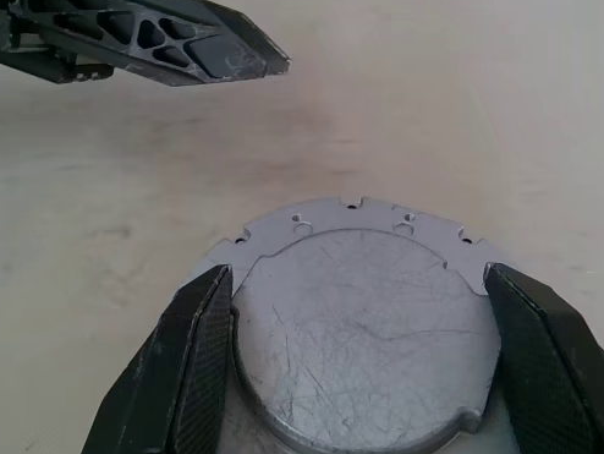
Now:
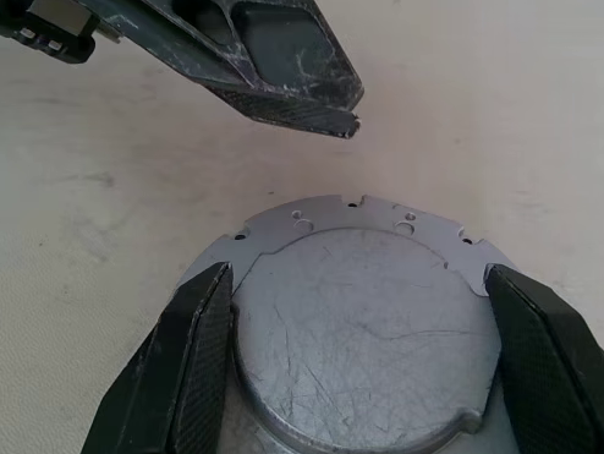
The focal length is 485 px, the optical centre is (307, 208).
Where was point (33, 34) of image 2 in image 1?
moved
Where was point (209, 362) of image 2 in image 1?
on the gripper
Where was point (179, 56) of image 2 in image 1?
moved
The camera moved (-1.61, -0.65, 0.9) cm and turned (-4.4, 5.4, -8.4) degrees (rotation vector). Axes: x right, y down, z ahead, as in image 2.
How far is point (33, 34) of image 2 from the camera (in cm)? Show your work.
Same point in image 1: it moved, so can't triangulate
Estimated depth ≈ 11.2 cm
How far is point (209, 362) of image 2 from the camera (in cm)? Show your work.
Same point in image 1: it moves with the camera, so can't triangulate
Estimated depth ≈ 8.0 cm
